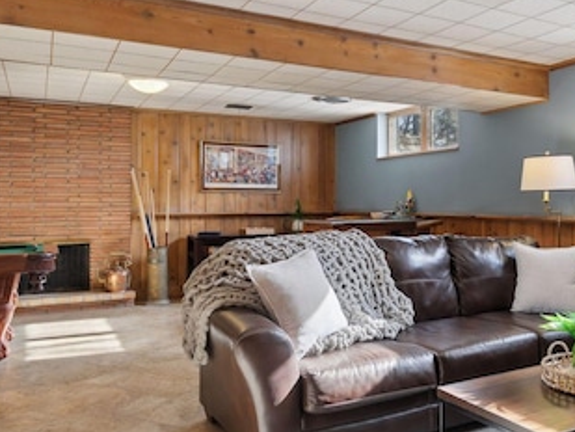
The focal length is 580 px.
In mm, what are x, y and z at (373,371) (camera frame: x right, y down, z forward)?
(386, 692, 2533)

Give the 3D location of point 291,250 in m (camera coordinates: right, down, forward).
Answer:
(0.04, 0.19, 3.25)

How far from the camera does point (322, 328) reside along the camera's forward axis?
280cm

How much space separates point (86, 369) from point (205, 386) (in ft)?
5.31

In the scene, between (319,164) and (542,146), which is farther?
(319,164)

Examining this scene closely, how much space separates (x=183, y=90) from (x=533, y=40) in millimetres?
3652

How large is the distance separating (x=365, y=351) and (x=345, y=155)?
18.9 ft

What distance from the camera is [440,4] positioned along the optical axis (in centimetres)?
340

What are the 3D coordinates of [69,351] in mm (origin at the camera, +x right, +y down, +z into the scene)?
(-1710, 1094, 5053)

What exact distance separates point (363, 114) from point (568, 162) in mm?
3795

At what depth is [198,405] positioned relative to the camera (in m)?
3.55

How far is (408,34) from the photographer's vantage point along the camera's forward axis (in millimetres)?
4022

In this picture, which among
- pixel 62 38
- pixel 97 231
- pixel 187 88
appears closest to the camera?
pixel 62 38

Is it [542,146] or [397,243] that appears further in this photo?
[542,146]

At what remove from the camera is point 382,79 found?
14.1ft

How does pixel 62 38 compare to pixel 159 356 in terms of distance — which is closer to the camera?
pixel 62 38

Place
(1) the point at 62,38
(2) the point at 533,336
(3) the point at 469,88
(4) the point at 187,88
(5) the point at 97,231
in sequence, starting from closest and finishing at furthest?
1. (2) the point at 533,336
2. (1) the point at 62,38
3. (3) the point at 469,88
4. (4) the point at 187,88
5. (5) the point at 97,231

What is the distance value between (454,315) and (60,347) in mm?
3385

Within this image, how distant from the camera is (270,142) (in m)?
8.19

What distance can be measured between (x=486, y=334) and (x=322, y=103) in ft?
14.4

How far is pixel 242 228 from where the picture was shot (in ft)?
26.5

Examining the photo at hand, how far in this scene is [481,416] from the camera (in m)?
1.94

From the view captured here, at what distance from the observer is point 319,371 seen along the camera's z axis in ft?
8.10
